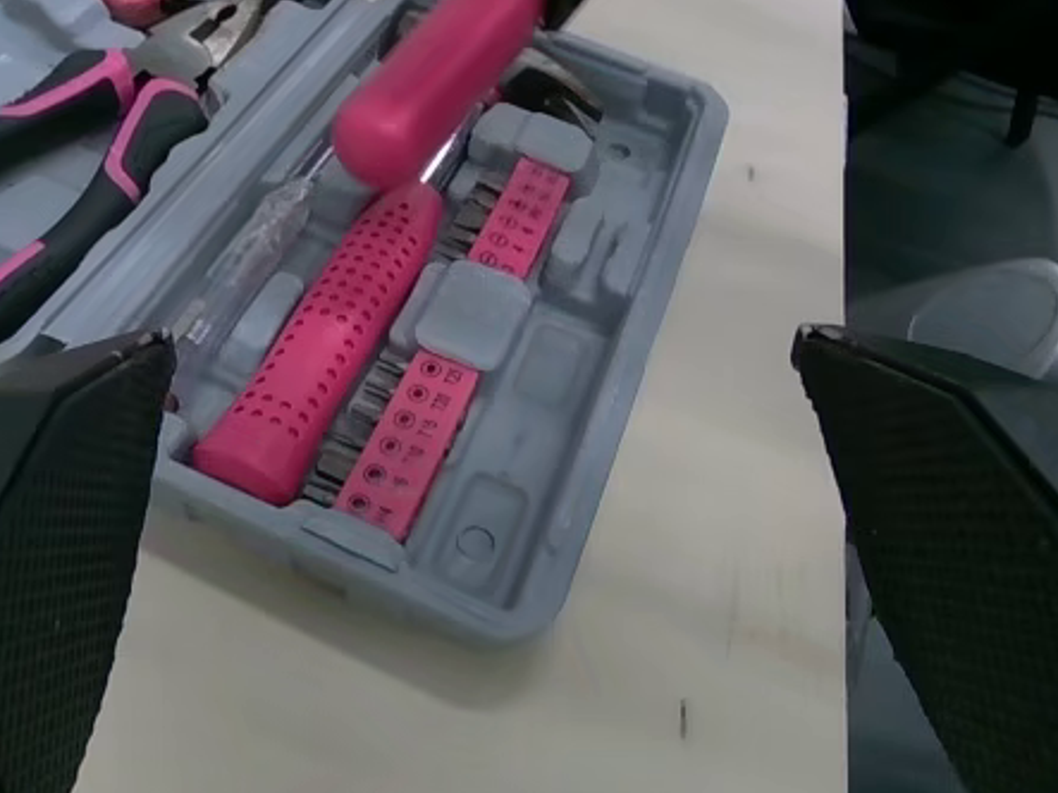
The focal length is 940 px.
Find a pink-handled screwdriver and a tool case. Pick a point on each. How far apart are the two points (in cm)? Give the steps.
Pink-handled screwdriver: pixel (443, 87), depth ≈ 19.1 cm
Tool case: pixel (586, 493), depth ≈ 19.7 cm
Offset across the image ≈ 8.9 cm
Depth offset = 19.7 - 19.1 = 0.6 cm
Distance = √(offset across the image² + depth offset²) = √(8.9² + 0.6²) = 8.9 cm
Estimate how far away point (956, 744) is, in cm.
7.4
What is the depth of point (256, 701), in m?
0.17
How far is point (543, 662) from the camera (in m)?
0.19
